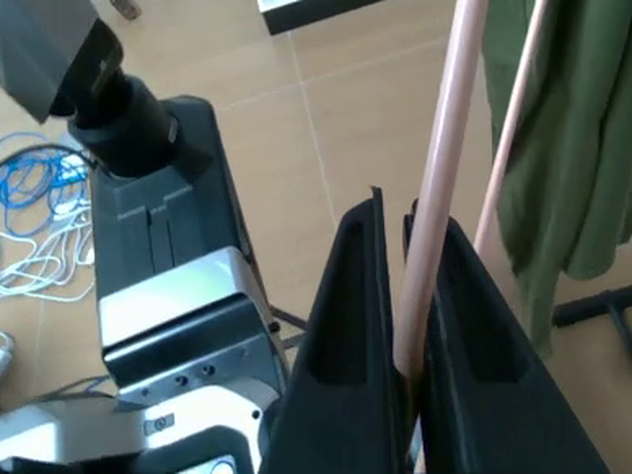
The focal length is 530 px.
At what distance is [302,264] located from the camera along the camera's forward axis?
1303 mm

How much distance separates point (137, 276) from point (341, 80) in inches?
47.52

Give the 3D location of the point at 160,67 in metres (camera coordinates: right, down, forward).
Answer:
(-0.527, -0.578, 1.848)

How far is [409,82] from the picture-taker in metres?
1.483

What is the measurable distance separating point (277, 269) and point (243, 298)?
85.9 centimetres

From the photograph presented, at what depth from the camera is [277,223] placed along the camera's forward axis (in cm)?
138.4

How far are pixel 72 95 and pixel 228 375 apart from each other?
10.13 inches

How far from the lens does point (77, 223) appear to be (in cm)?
152.3

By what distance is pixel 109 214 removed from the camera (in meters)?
0.543

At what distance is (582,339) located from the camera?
101.6 cm

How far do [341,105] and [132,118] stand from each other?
1.089 metres

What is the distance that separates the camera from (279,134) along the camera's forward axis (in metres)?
1.539

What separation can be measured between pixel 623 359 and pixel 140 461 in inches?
36.20

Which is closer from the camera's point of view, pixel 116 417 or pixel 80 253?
pixel 116 417

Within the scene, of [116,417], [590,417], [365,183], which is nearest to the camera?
[116,417]

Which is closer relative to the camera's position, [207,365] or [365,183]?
[207,365]

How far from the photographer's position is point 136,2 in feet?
6.831

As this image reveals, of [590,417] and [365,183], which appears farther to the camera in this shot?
[365,183]

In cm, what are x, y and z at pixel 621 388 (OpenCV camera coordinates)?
(58.1, 28.9, 95.3)

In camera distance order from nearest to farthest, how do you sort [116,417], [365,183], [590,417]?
[116,417]
[590,417]
[365,183]

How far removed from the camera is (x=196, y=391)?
437 mm

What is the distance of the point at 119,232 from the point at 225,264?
12.8cm

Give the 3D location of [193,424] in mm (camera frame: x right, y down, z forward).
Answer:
(-96, 148, 422)
